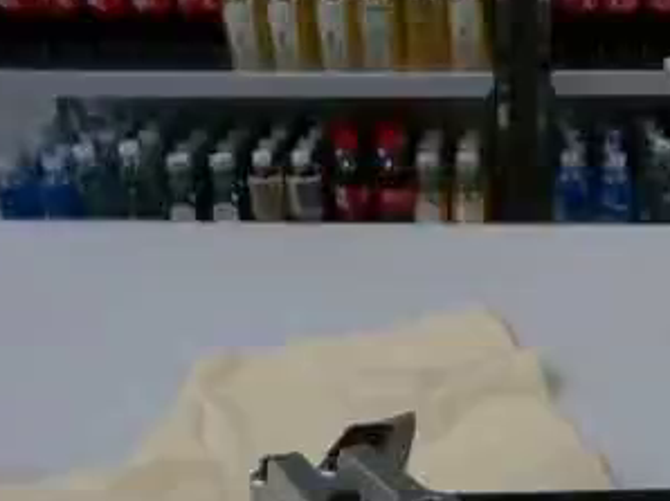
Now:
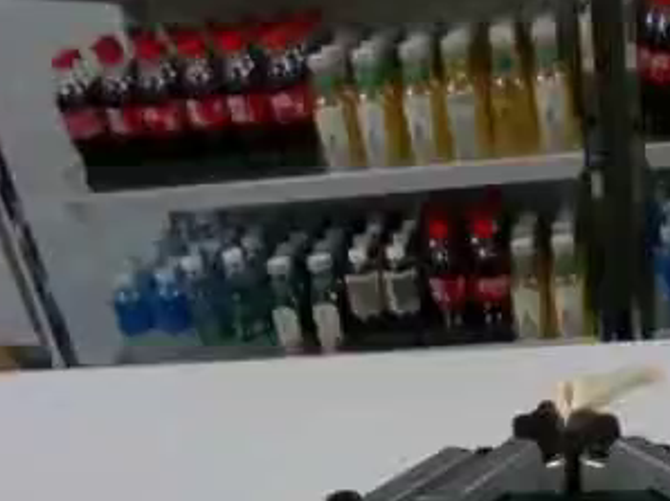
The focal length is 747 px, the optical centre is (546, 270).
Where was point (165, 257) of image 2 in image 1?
[53, 144]
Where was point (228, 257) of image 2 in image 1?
[123, 149]
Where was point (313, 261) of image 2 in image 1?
[215, 160]
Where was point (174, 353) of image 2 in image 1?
hidden
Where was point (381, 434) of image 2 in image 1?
[292, 287]
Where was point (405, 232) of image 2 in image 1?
[312, 139]
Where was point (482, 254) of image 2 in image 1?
[388, 167]
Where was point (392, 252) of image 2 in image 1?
[297, 158]
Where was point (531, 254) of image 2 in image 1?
[436, 170]
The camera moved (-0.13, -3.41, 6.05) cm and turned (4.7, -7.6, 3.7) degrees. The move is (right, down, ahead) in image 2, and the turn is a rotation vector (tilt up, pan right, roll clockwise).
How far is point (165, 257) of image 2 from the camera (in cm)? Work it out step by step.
Match in image 1: (53, 144)
Lens distortion: too large to triangulate
Depth by eye ≈ 139.6 cm
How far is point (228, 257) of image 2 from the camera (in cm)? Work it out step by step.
Match in image 1: (123, 149)
Lens distortion: small
With the camera's turn undone = (123, 149) rotated by (-4.7, 7.6, -3.7) degrees = (244, 239)
Disparity in y = 239 − 257 = -18 px
Pixels from centre = 239 − 270 = -31 px
Depth = (focal length × move down − pixels from centre × move ahead) ÷ disparity = (747 × (-3.41) − (-31) × 6.05) ÷ (-18) = (-2547.27 − (-187.55)) ÷ (-18) = -2359.72 ÷ (-18) = 131.1 cm
